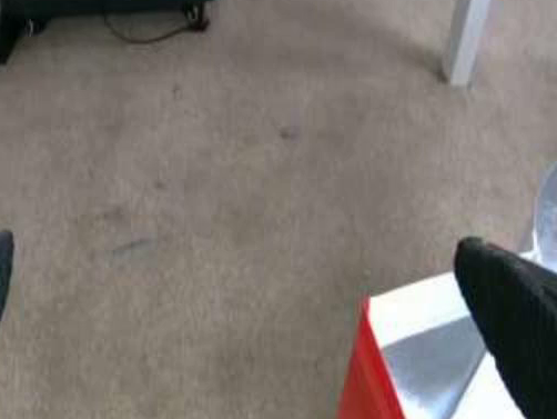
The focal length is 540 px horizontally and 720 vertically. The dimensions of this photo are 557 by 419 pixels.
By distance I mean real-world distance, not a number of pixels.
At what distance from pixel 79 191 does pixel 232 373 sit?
12.34 inches

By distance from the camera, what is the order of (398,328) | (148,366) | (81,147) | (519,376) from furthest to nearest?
(81,147) → (148,366) → (398,328) → (519,376)

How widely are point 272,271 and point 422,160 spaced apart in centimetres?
27.6

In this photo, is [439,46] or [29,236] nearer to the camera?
[29,236]

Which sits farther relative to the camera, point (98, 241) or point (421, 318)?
point (98, 241)

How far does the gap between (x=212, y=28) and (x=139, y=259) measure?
0.461 metres

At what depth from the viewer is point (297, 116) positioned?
858 mm

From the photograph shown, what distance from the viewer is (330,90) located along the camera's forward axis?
90.4 cm

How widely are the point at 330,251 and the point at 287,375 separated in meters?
0.154

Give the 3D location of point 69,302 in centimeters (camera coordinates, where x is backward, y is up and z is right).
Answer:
(-61.1, -8.4, -25.0)

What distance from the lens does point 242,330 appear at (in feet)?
1.998

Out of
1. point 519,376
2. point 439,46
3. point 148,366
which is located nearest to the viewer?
point 519,376

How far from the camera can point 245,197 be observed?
2.429 ft

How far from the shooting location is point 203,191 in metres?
0.741

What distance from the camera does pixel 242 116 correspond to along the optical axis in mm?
851

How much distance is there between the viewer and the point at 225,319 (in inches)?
24.31

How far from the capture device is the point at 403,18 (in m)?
1.053

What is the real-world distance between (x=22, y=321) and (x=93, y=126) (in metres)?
0.300

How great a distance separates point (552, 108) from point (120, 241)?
670 mm

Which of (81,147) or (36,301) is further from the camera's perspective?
(81,147)

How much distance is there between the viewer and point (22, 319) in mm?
592

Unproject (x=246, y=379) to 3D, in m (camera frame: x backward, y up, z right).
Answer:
(-0.572, -0.136, -0.035)

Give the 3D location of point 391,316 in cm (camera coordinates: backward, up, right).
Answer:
(-24.9, -3.5, 4.8)
